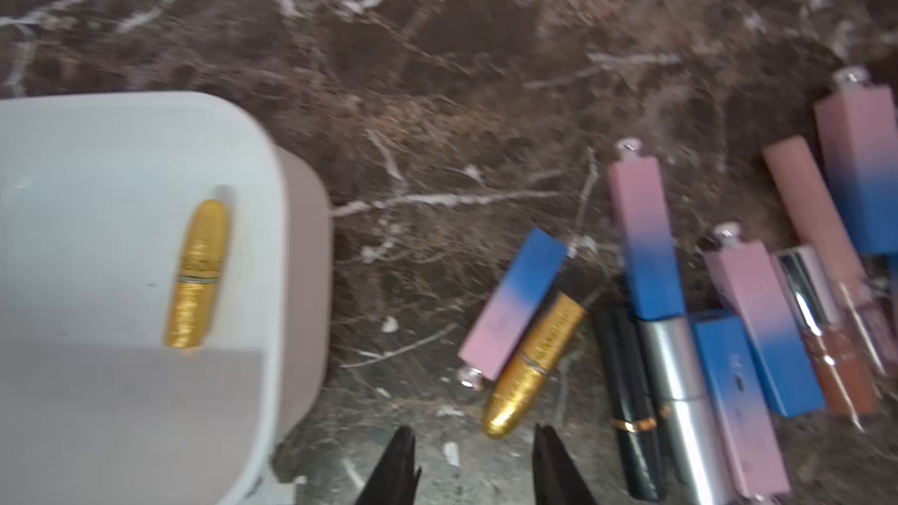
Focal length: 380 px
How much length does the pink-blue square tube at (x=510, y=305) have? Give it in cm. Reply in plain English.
At its longest, the pink-blue square tube at (x=510, y=305) measures roughly 6.9 centimeters.
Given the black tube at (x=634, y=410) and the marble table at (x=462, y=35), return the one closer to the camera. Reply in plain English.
Depth-wise, of the black tube at (x=634, y=410) and the marble table at (x=462, y=35), the nearer is the black tube.
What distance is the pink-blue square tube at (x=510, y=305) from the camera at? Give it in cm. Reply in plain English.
From where the picture was taken, the pink-blue square tube at (x=510, y=305) is about 18.1 centimeters away.
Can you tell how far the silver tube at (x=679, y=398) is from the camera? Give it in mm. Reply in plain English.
The z-distance from the camera to the silver tube at (x=679, y=398) is 167 millimeters.
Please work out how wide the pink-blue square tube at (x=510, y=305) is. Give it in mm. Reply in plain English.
The estimated width of the pink-blue square tube at (x=510, y=305) is 22 millimeters.
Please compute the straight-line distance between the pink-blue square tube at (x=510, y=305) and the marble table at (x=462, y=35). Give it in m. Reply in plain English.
The marble table at (x=462, y=35) lies at a distance from the pink-blue square tube at (x=510, y=305) of about 0.143 meters.
